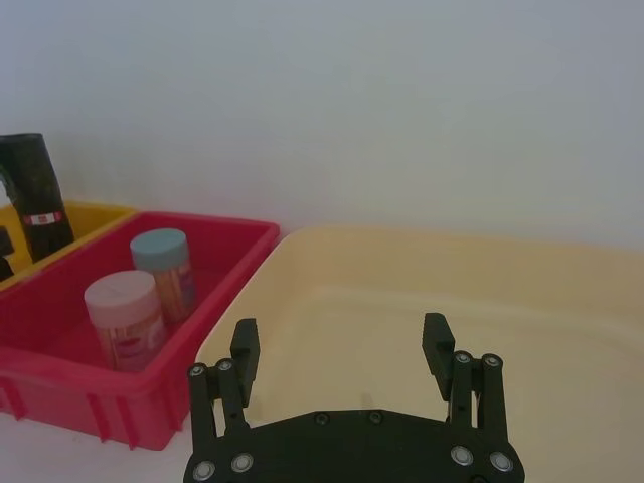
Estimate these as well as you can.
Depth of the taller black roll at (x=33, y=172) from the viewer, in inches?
I'd estimate 16.1 inches.
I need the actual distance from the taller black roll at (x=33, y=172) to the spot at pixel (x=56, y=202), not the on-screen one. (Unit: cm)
4.2 centimeters
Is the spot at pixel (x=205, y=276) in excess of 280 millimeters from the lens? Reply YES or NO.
YES
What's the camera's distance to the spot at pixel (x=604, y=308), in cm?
Close to 34.6 centimeters.
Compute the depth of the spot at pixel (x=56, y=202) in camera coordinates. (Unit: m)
Roughly 0.438 meters from the viewpoint.
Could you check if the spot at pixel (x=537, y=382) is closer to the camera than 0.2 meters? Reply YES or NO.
NO
